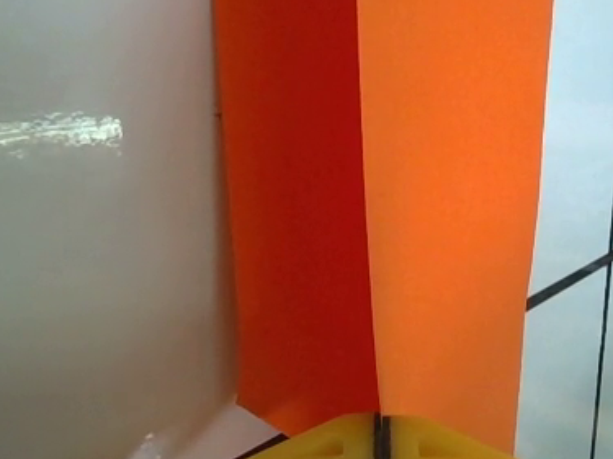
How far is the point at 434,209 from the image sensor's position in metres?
0.114

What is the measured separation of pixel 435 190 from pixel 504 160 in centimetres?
2.6

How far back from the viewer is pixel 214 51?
0.303 ft

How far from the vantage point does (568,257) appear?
0.185m

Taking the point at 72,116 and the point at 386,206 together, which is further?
the point at 386,206

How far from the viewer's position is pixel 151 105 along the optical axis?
0.087 metres

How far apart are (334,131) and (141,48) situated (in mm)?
27

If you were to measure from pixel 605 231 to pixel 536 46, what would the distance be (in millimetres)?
93

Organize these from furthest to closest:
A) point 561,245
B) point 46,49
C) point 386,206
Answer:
point 561,245
point 386,206
point 46,49

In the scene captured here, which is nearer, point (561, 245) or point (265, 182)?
point (265, 182)

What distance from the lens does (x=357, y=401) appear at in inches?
3.63

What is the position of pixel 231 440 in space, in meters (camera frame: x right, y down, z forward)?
(-0.012, 0.034, 0.107)

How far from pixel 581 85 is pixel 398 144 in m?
0.099

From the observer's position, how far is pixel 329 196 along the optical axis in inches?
3.43

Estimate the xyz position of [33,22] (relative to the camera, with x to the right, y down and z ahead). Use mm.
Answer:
(-31, -24, 76)

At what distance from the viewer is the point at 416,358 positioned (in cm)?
11.6

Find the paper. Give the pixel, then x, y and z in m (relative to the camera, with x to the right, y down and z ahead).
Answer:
(443, 113), at (0.024, -0.020, 0.111)

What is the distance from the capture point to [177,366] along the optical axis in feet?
0.320
